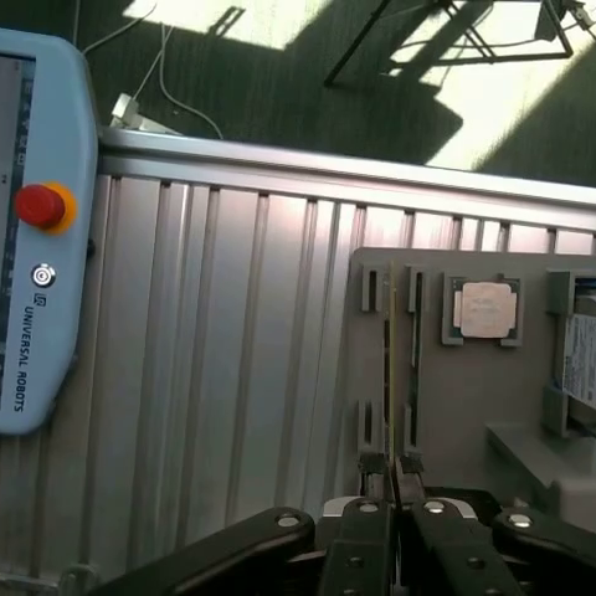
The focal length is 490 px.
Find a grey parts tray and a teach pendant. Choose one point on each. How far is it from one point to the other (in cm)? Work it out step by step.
Grey parts tray: pixel (462, 410), depth ≈ 39.9 cm
Teach pendant: pixel (22, 225), depth ≈ 35.5 cm
Offset across the image ≈ 36.1 cm
Depth offset = 39.9 - 35.5 = 4.4 cm
Distance = √(offset across the image² + depth offset²) = √(36.1² + 4.4²) = 36.4 cm
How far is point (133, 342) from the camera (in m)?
0.400
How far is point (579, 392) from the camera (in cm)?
34.9
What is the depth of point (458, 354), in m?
0.396
